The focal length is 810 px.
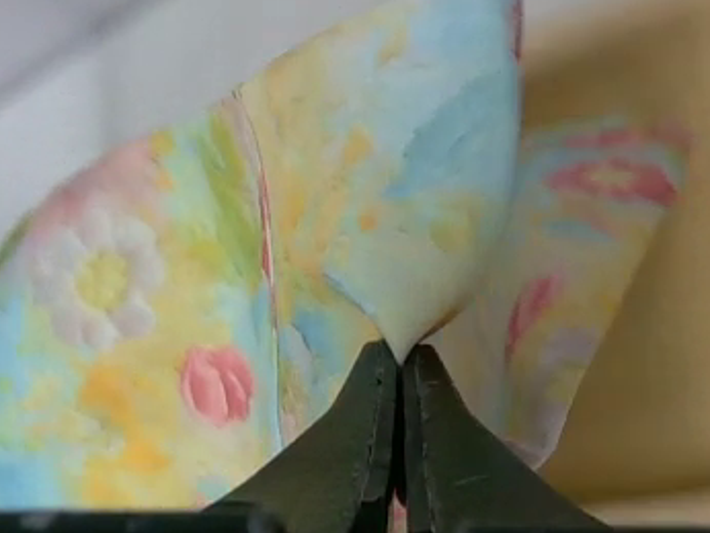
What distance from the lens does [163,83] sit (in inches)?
27.56

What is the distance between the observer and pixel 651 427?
1.224ft

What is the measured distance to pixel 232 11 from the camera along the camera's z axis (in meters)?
0.64

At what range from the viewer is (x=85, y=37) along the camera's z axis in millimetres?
647

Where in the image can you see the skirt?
(251, 271)

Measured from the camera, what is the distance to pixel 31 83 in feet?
2.25

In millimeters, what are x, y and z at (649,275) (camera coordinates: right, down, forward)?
(145, 5, 396)

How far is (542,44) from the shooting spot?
482mm

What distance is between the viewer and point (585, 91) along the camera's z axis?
17.43 inches

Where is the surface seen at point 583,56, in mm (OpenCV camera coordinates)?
(125, -114, 448)

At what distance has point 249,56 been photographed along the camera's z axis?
25.83 inches
